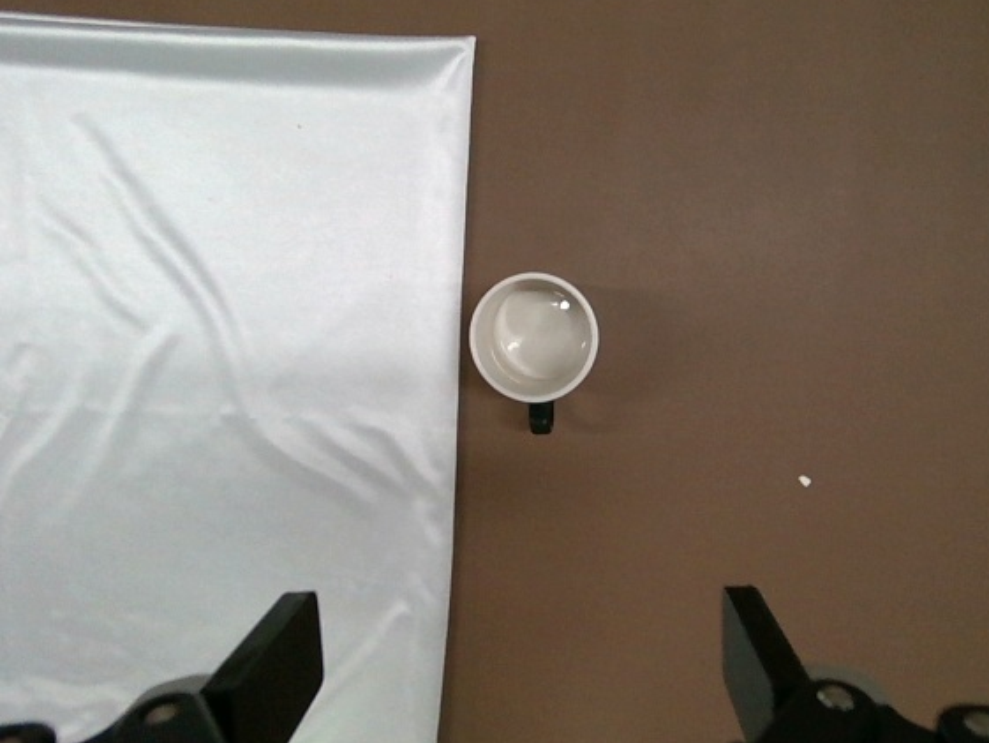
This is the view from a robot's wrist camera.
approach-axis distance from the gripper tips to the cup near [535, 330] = 424 millimetres
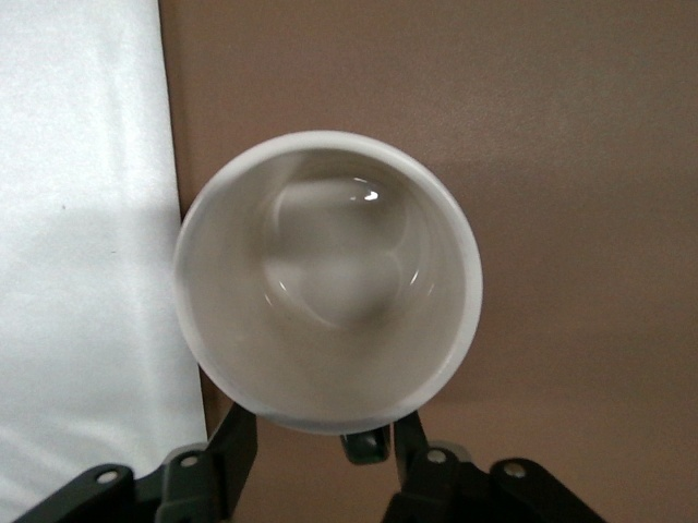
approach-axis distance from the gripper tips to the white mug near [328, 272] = 46 millimetres
